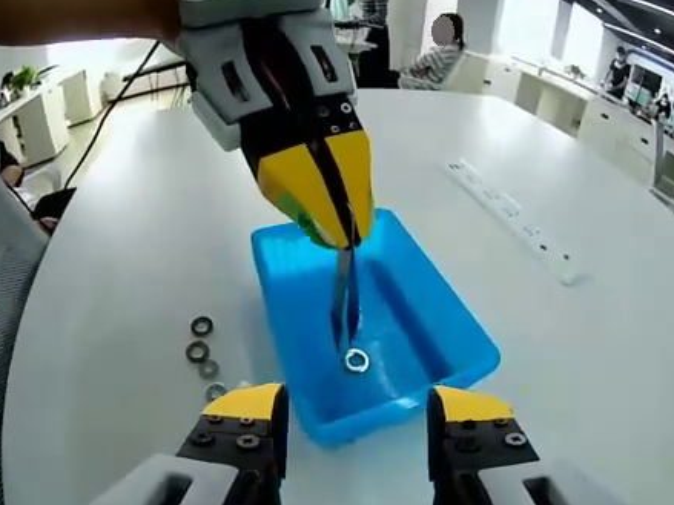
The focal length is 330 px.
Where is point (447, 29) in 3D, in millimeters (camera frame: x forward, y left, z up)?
(1730, -722, 1513)

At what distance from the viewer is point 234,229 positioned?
0.332 m

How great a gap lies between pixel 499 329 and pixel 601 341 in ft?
0.390

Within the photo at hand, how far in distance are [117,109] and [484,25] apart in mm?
4803

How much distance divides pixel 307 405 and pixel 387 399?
0.073 meters

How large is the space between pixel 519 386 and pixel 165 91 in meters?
4.453

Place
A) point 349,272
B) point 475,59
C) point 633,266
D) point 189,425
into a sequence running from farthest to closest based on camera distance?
point 475,59
point 633,266
point 189,425
point 349,272

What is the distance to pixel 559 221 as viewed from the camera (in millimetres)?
378

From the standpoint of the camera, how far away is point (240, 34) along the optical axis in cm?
12.8

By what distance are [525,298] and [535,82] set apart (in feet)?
10.130

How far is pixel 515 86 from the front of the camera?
7.907ft

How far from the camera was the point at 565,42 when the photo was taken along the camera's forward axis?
350.1cm

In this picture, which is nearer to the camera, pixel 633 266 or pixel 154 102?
pixel 633 266

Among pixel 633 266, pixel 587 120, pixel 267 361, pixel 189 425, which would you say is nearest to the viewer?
pixel 189 425

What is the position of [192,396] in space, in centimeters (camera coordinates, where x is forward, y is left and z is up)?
(19.4, 10.2, -10.0)

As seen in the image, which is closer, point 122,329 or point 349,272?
point 349,272

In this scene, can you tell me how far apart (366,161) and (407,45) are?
14.747ft

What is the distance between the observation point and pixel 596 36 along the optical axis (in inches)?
123.57

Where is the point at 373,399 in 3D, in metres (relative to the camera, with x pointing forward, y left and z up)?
(0.201, -0.023, -0.099)

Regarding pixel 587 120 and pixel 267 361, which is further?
pixel 587 120

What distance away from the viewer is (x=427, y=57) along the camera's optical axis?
1.821 metres

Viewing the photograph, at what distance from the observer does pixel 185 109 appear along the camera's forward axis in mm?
665

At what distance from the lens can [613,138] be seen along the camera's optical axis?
5.105 feet
